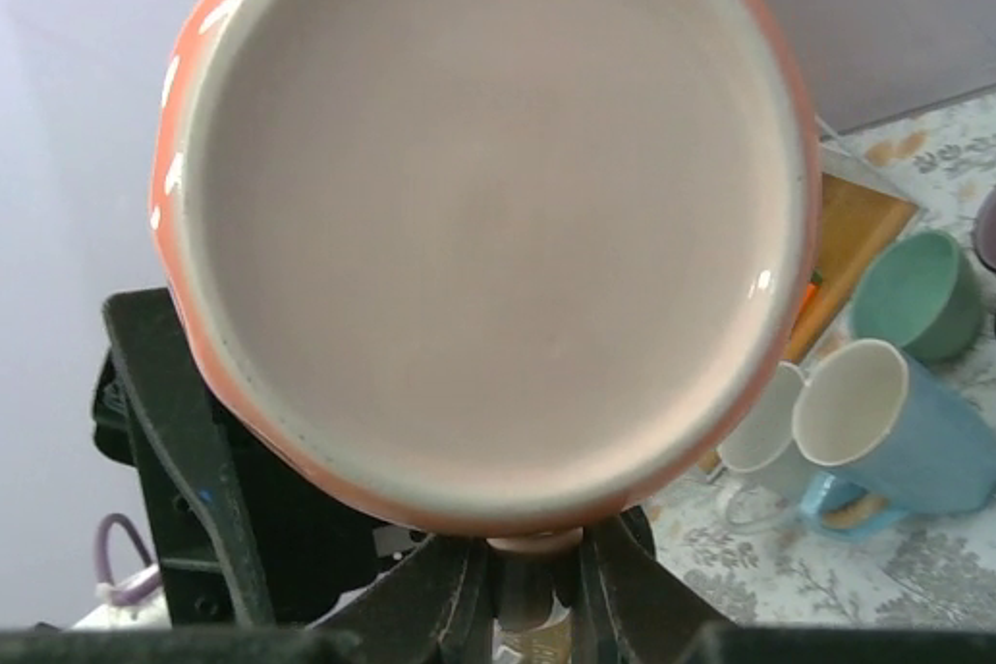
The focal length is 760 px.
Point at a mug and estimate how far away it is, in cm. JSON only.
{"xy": [898, 446], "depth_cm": 41.6}
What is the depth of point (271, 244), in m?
0.083
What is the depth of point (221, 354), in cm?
8.5
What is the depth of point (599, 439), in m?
0.093
